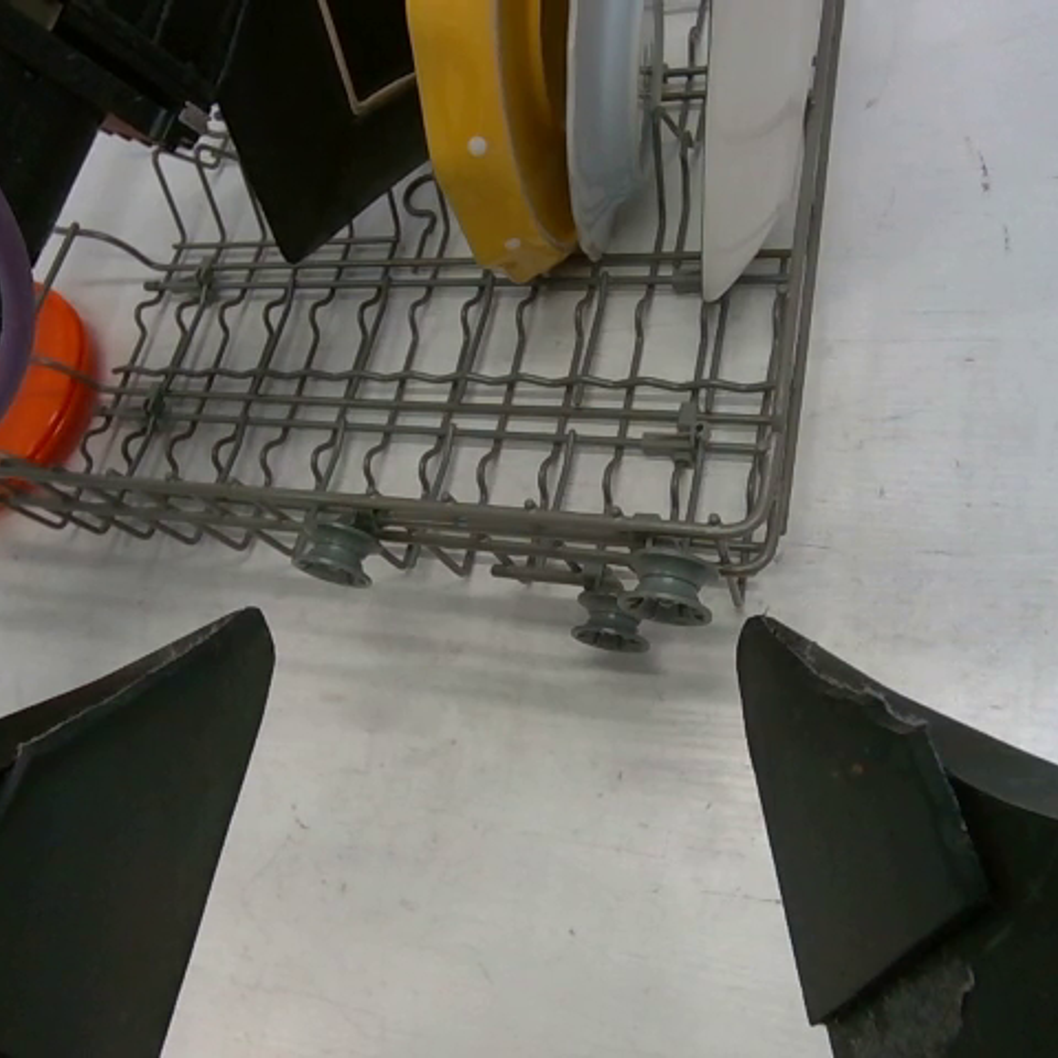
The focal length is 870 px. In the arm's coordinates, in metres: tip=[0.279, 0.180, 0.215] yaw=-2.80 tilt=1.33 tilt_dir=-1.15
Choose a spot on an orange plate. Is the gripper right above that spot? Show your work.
Orange plate: pixel (49, 413)
Going straight down, the gripper lands at: (687, 800)
Offset right in the image ≈ -0.328 m
Offset up in the image ≈ 0.208 m
Image right, in the arm's axes = (cos(yaw), sin(yaw)) = (cos(-2.80), sin(-2.80)) = (-0.942, -0.335)
Image up, in the arm's axes = (-sin(yaw), cos(yaw)) = (0.335, -0.942)
Move = offset right × image right + offset up × image up = -0.328 × (-0.942, -0.335) + 0.208 × (0.335, -0.942) = (0.379, -0.086) m
Target = tip + move = (0.279, 0.180) + (0.379, -0.086) = (0.658, 0.094) m
Length of the move = √(0.379² + (-0.086)²) = 0.389 m
Lined up (within 0.02 m)? 0.389 ≥ 0.02, so no
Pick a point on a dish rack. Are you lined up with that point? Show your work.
Dish rack: pixel (373, 402)
Going straight down, the gripper lands at: (687, 800)
Offset right in the image ≈ -0.139 m
Offset up in the image ≈ 0.189 m
Image right, in the arm's axes = (cos(yaw), sin(yaw)) = (cos(-2.80), sin(-2.80)) = (-0.942, -0.335)
Image up, in the arm's axes = (-sin(yaw), cos(yaw)) = (0.335, -0.942)
Move = offset right × image right + offset up × image up = -0.139 × (-0.942, -0.335) + 0.189 × (0.335, -0.942) = (0.194, -0.131) m
Target = tip + move = (0.279, 0.180) + (0.194, -0.131) = (0.473, 0.049) m
Length of the move = √(0.194² + (-0.131)²) = 0.234 m
Lined up (within 0.02 m)? 0.234 ≥ 0.02, so no
